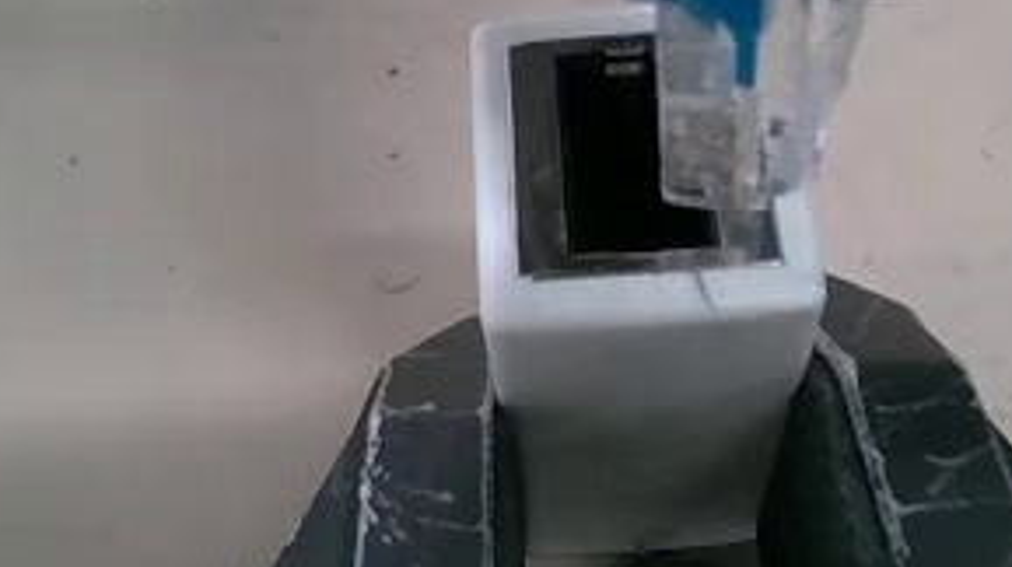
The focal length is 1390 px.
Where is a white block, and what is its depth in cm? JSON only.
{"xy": [639, 369], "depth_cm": 7.8}
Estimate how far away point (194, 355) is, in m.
0.106
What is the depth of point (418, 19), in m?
0.120
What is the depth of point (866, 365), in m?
0.076
